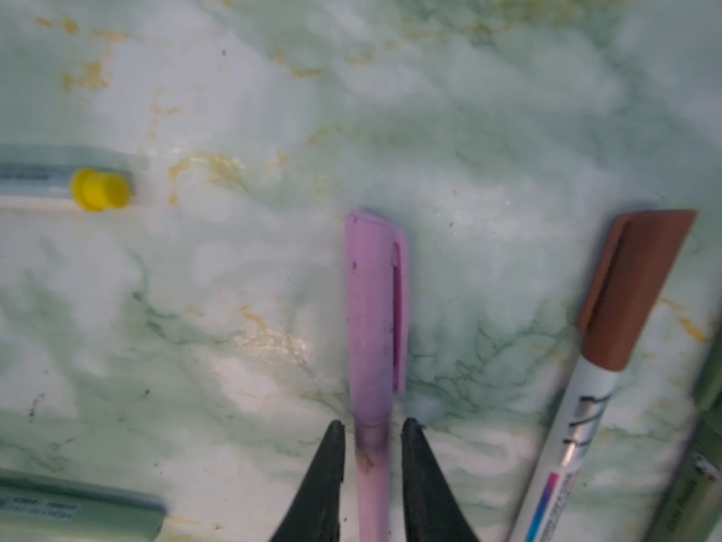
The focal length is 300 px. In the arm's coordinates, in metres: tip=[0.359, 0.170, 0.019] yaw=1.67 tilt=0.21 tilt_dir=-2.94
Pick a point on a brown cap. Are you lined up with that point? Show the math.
Brown cap: pixel (631, 291)
Going straight down, the gripper lands at: (365, 437)
Offset right in the image ~ 0.067 m
Offset up in the image ~ 0.048 m
Image right, in the arm's axes = (cos(yaw), sin(yaw)) = (cos(1.67), sin(1.67)) = (-0.099, 0.995)
Image up, in the arm's axes = (-sin(yaw), cos(yaw)) = (-0.995, -0.099)
Move = offset right * image right + offset up * image up = 0.067 * (-0.099, 0.995) + 0.048 * (-0.995, -0.099) = (-0.054, 0.062) m
Goal = tip + move = (0.359, 0.170) + (-0.054, 0.062) = (0.305, 0.232) m
Distance to move = sqrt((-0.054)**2 + 0.062**2) = 0.082 m
Lined up (within 0.02 m)? 0.082 >= 0.02, so no
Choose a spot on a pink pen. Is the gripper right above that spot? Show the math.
Pink pen: pixel (375, 306)
Going straight down, the gripper lands at: (365, 437)
Offset right in the image ~ 0.002 m
Offset up in the image ~ 0.043 m
Image right, in the arm's axes = (cos(yaw), sin(yaw)) = (cos(1.67), sin(1.67)) = (-0.099, 0.995)
Image up, in the arm's axes = (-sin(yaw), cos(yaw)) = (-0.995, -0.099)
Move = offset right * image right + offset up * image up = 0.002 * (-0.099, 0.995) + 0.043 * (-0.995, -0.099) = (-0.043, -0.002) m
Goal = tip + move = (0.359, 0.170) + (-0.043, -0.002) = (0.316, 0.168) m
Distance to move = sqrt((-0.043)**2 + (-0.002)**2) = 0.043 m
Lined up (within 0.02 m)? 0.043 >= 0.02, so no
